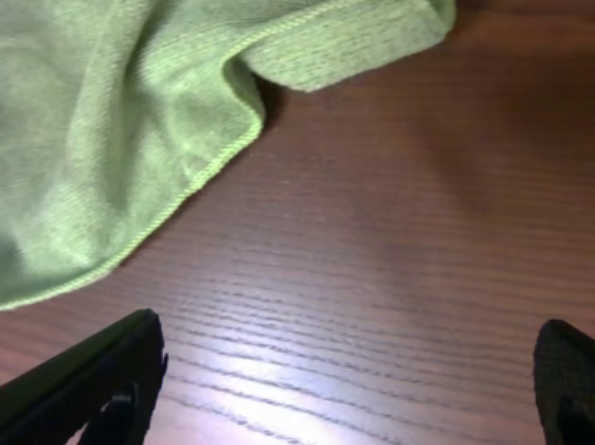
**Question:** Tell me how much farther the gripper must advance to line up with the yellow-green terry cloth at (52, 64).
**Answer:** 16.0 cm

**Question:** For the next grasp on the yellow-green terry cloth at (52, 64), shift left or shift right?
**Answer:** left

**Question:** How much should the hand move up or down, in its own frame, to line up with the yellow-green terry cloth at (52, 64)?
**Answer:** up: 3.0 cm

